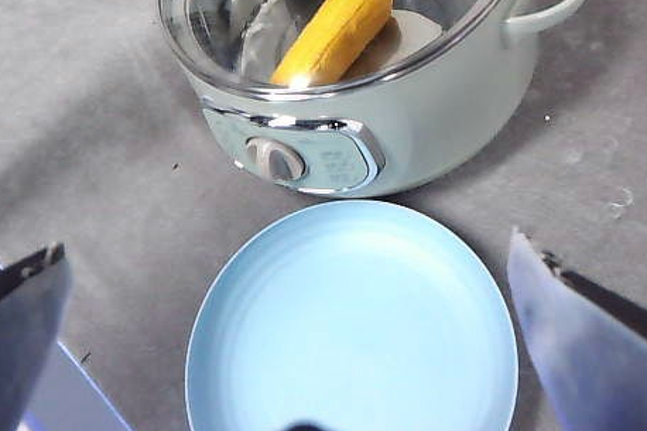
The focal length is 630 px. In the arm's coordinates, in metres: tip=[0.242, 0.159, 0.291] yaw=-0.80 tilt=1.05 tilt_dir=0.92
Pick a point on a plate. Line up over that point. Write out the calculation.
Plate: pixel (355, 351)
Where the gripper would land: below the image
Error right in the image ≈ -0.029 m
Error up in the image ≈ 0.075 m
Image right, in the arm's axes = (cos(yaw), sin(yaw)) = (cos(-0.80), sin(-0.80)) = (0.697, -0.717)
Image up, in the arm's axes = (-sin(yaw), cos(yaw)) = (0.717, 0.697)
Move = error right * image right + error up * image up = -0.029 * (0.697, -0.717) + 0.075 * (0.717, 0.697) = (0.034, 0.073) m
Target = tip + move = (0.242, 0.159) + (0.034, 0.073) = (0.276, 0.232) m
Distance to move = sqrt(0.034^2 + 0.073^2) = 0.081 m
Lined up before the move (within 0.02 m)? 0.081 >= 0.02, so no
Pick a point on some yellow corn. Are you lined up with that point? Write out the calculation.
Yellow corn: pixel (335, 28)
Where the gripper would land: below the image
Error right in the image ≈ -0.017 m
Error up in the image ≈ 0.267 m
Image right, in the arm's axes = (cos(yaw), sin(yaw)) = (cos(-0.80), sin(-0.80)) = (0.697, -0.717)
Image up, in the arm's axes = (-sin(yaw), cos(yaw)) = (0.717, 0.697)
Move = error right * image right + error up * image up = -0.017 * (0.697, -0.717) + 0.267 * (0.717, 0.697) = (0.180, 0.198) m
Target = tip + move = (0.242, 0.159) + (0.180, 0.198) = (0.422, 0.357) m
Distance to move = sqrt(0.180^2 + 0.198^2) = 0.268 m
Lined up (within 0.02 m)? 0.268 >= 0.02, so no
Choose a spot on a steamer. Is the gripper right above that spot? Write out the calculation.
Steamer: pixel (452, 113)
Where the gripper would land: below the image
Error right in the image ≈ 0.050 m
Error up in the image ≈ 0.180 m
Image right, in the arm's axes = (cos(yaw), sin(yaw)) = (cos(-0.80), sin(-0.80)) = (0.697, -0.717)
Image up, in the arm's axes = (-sin(yaw), cos(yaw)) = (0.717, 0.697)
Move = error right * image right + error up * image up = 0.050 * (0.697, -0.717) + 0.180 * (0.717, 0.697) = (0.164, 0.090) m
Target = tip + move = (0.242, 0.159) + (0.164, 0.090) = (0.406, 0.249) m
Distance to move = sqrt(0.164^2 + 0.090^2) = 0.187 m
Lined up (within 0.02 m)? 0.187 >= 0.02, so no
